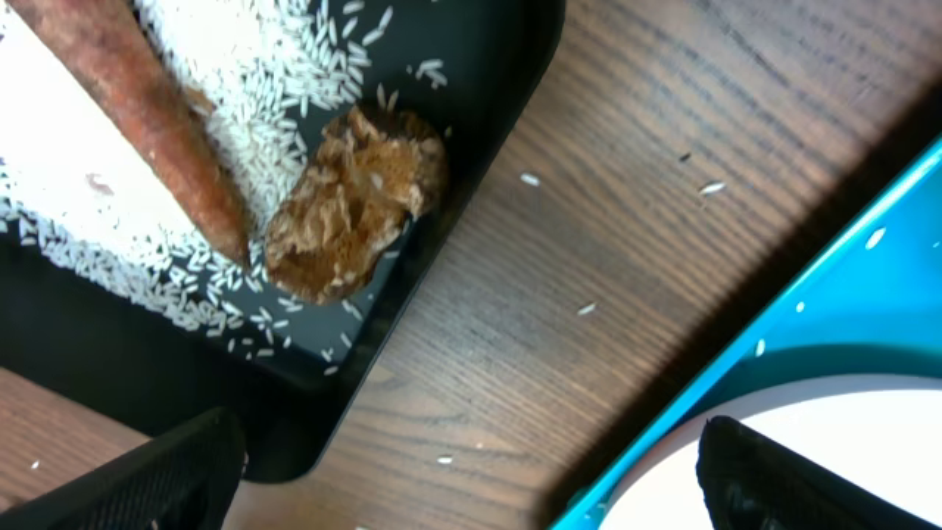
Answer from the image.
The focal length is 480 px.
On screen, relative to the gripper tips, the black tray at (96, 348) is higher.
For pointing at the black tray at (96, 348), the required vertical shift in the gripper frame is down.
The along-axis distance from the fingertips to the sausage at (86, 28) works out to 6.8 cm.
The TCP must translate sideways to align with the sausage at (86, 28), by 10.1 cm to the left.
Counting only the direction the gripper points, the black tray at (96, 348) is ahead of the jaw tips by 6.8 cm.
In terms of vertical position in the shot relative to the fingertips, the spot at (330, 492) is further down.
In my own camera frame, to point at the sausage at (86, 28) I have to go up.
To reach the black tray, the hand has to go left.
